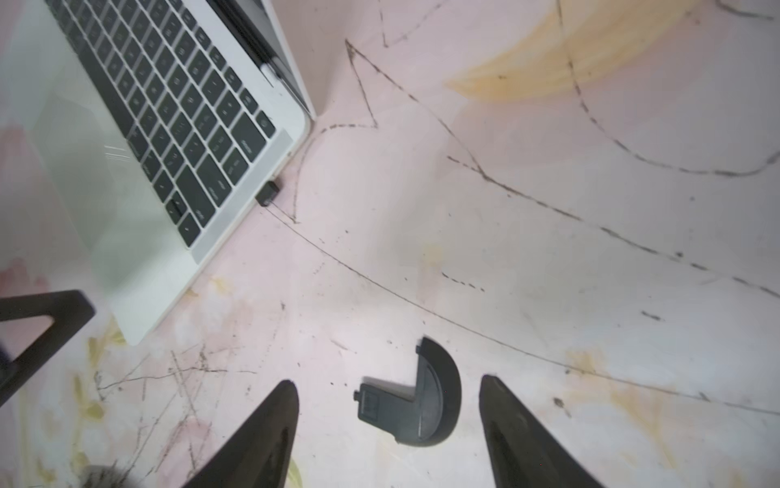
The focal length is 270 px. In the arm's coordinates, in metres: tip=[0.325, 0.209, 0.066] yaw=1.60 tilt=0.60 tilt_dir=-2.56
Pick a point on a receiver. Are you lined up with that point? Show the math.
Receiver: at (268, 193)
Spot straight below the gripper: (419, 347)
Offset right in the picture ≈ -0.091 m
Offset up in the picture ≈ 0.078 m
Picture right, in the arm's axes = (cos(yaw), sin(yaw)) = (cos(1.60), sin(1.60)) = (-0.029, 1.000)
Picture up, in the arm's axes = (-sin(yaw), cos(yaw)) = (-1.000, -0.029)
Move = offset right × picture right + offset up × picture up = -0.091 × (-0.029, 1.000) + 0.078 × (-1.000, -0.029) = (-0.075, -0.093) m
New position = tip + move = (0.325, 0.209) + (-0.075, -0.093) = (0.250, 0.116) m
Distance to move = √((-0.075)² + (-0.093)²) = 0.119 m
Lined up (within 0.02 m)? 0.119 ≥ 0.02, so no
